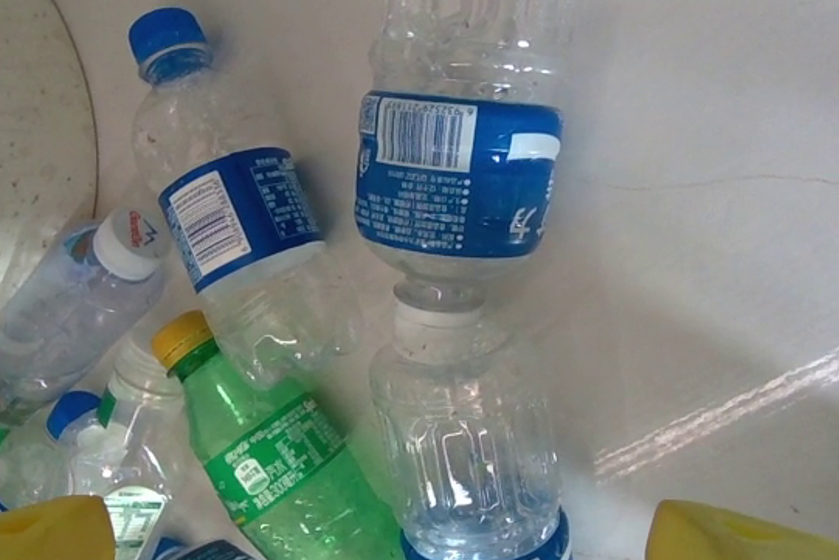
Question: If a divider is placed between the green bottle at (283,483) and the blue-labelled bottle at (464,452), on which side of it in the image does the blue-labelled bottle at (464,452) end up, right or left?
Answer: Right.

Question: If the blue-labelled bottle at (464,452) and the green bottle at (283,483) traded places in a tray, with the green bottle at (283,483) moving to where the blue-labelled bottle at (464,452) is, which way in the image would the green bottle at (283,483) move, left or right?
Answer: Right.

